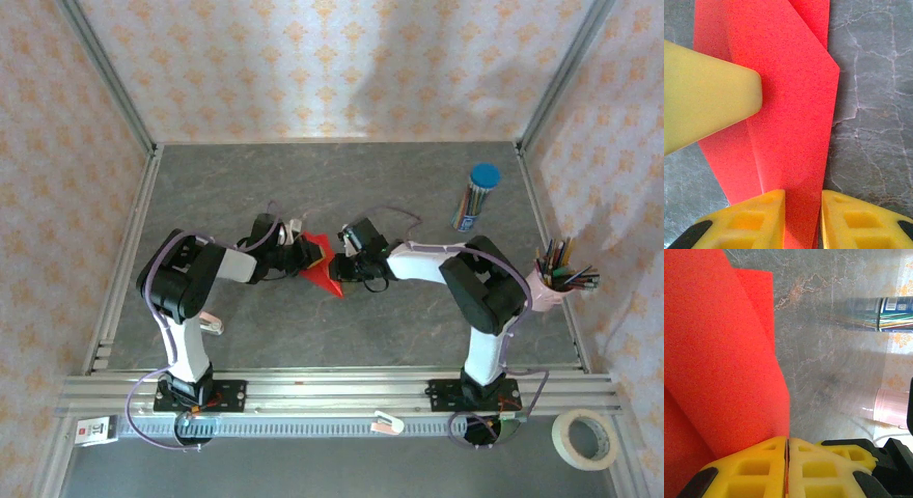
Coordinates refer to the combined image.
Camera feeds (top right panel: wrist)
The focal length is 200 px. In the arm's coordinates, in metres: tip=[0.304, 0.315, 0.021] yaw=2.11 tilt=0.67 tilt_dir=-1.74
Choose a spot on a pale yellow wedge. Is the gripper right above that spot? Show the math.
Pale yellow wedge: pixel (692, 98)
Spot straight below the gripper: (804, 199)
Error right in the picture ≈ -0.011 m
Error up in the picture ≈ 0.044 m
Picture right, in the arm's axes = (cos(yaw), sin(yaw)) = (cos(2.11), sin(2.11)) = (-0.513, 0.858)
Picture up, in the arm's axes = (-sin(yaw), cos(yaw)) = (-0.858, -0.513)
Move = error right × picture right + error up × picture up = -0.011 × (-0.513, 0.858) + 0.044 × (-0.858, -0.513) = (-0.032, -0.032) m
Target = tip + move = (0.304, 0.315) + (-0.032, -0.032) = (0.272, 0.283) m
Length of the move = √((-0.032)² + (-0.032)²) = 0.045 m
Lined up (within 0.02 m)? 0.045 ≥ 0.02, so no
